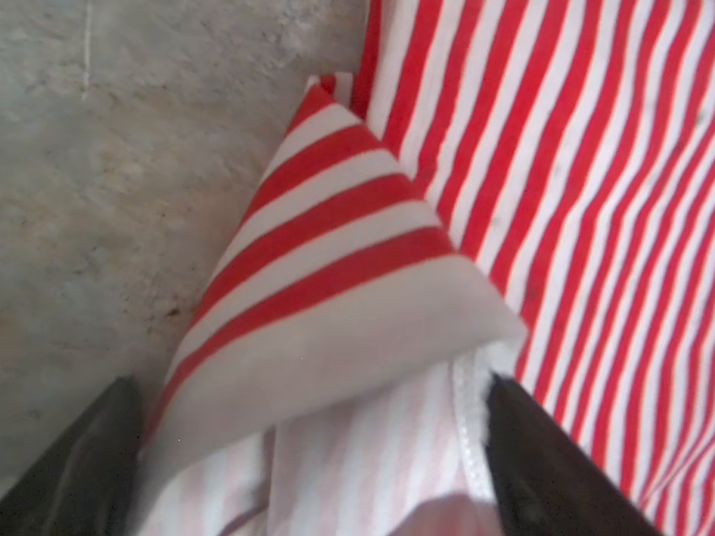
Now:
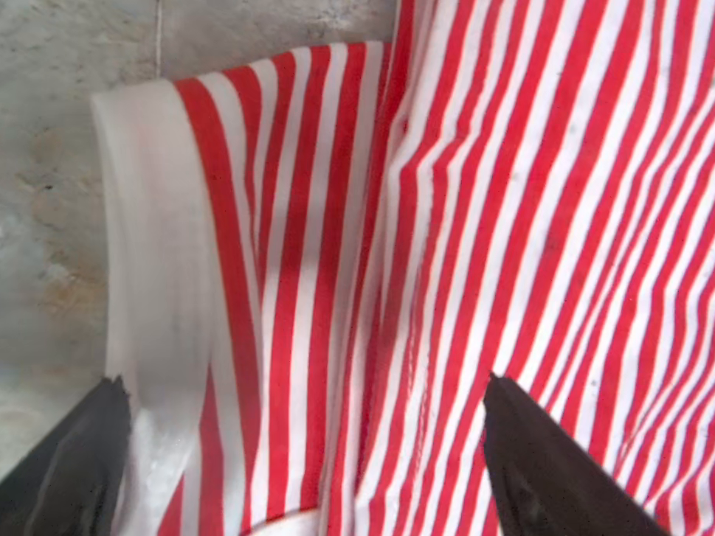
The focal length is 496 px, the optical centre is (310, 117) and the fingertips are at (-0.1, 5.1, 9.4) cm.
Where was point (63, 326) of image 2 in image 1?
out of view
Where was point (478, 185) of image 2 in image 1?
[453, 229]
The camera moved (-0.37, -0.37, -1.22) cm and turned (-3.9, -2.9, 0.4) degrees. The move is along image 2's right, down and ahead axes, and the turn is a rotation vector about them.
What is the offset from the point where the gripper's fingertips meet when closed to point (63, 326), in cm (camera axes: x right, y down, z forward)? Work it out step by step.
Match in image 1: out of view, so can't triangulate
Estimated depth ~ 10.2 cm
Right of the camera ~ -5.1 cm
Down from the camera ~ 4.0 cm
From the fingertips = (right, down, depth) - fingertips = (-5.1, 4.0, 10.2) - (-0.1, 5.1, 9.4) = (-5.0, -1.1, 0.8) cm
Is that point where the fingertips would close? maybe
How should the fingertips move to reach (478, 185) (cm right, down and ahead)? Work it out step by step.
Match in image 1: (453, 229)
Lens distortion: small
Without the rotation = (453, 229) rotated by (3.9, 2.9, -0.4) degrees = (479, 194)
Shift in y = 194 - 185 = 9 px, too small to triangulate
Estimated depth ~ 11.4 cm
Right of the camera = (x - centre x) * depth / focal length = (478 - 310) * 11.4 / 496 = 3.9 cm
Down from the camera = (y - centre y) * depth / focal length = (185 - 117) * 11.4 / 496 = 1.6 cm
From the fingertips = (right, down, depth) - fingertips = (3.9, 1.6, 11.4) - (-0.1, 5.1, 9.4) = (4.0, -3.5, 2.0) cm
Is that point where the fingertips would close? no
